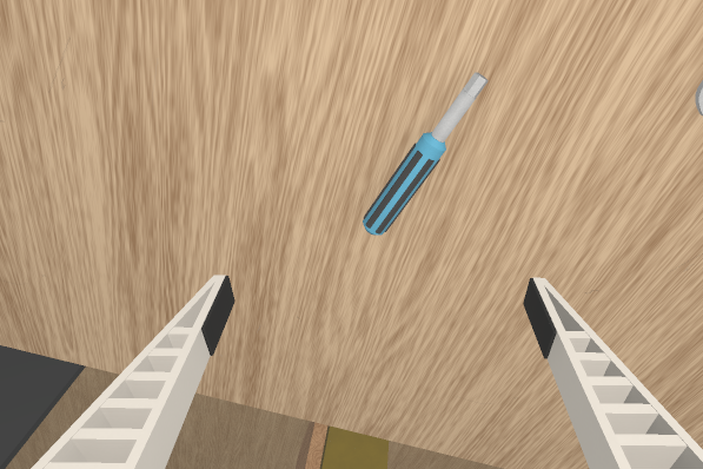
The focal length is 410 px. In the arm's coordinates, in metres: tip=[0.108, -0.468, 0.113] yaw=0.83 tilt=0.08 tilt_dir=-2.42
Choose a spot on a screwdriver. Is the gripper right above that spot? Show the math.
Screwdriver: pixel (419, 163)
Spot straight below the gripper: (394, 155)
Error right in the image ≈ 0.014 m
Error up in the image ≈ 0.004 m
Image right, in the arm's axes = (cos(yaw), sin(yaw)) = (cos(0.83), sin(0.83)) = (0.675, 0.738)
Image up, in the arm's axes = (-sin(yaw), cos(yaw)) = (-0.738, 0.675)
Move = error right × image right + error up × image up = 0.014 × (0.675, 0.738) + 0.004 × (-0.738, 0.675) = (0.006, 0.013) m
Goal = tip + move = (0.108, -0.468) + (0.006, 0.013) = (0.114, -0.455) m
Length of the move = √(0.006² + 0.013²) = 0.014 m
Lined up (within 0.02 m)? 0.014 < 0.02, so yes
